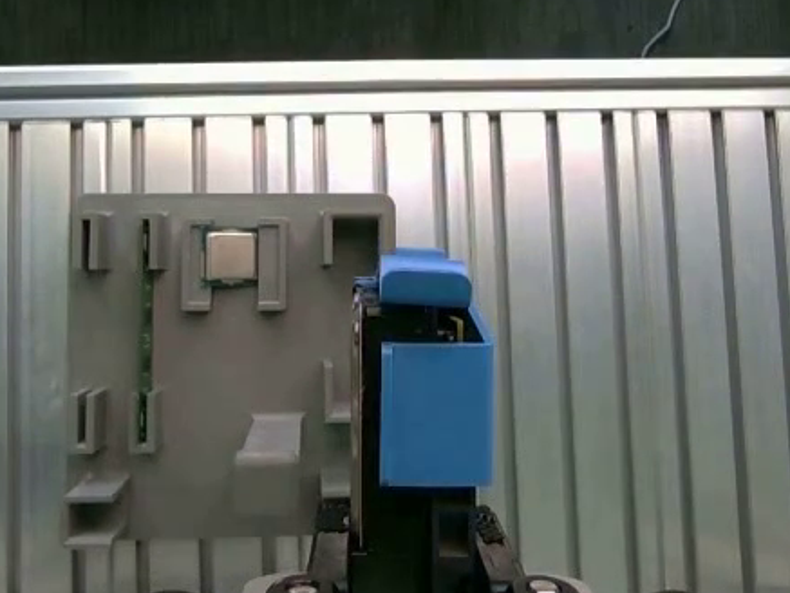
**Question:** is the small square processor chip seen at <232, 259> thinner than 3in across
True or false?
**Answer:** True

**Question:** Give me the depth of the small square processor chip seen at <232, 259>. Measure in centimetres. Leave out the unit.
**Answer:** 45

